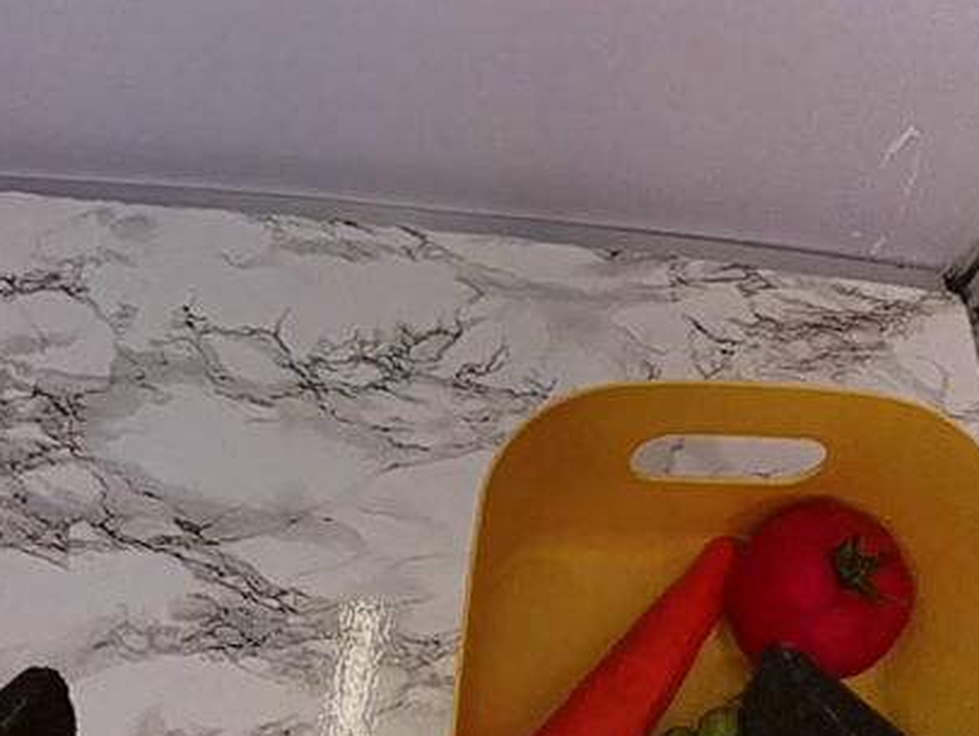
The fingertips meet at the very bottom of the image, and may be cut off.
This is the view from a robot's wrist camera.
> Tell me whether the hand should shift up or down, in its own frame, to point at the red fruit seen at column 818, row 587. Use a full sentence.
For pointing at the red fruit seen at column 818, row 587, the required vertical shift in the end effector's frame is down.
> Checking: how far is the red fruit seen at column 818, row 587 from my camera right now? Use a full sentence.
The range from the camera to the red fruit seen at column 818, row 587 is 27.7 centimeters.
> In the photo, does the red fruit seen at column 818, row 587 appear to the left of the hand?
No.
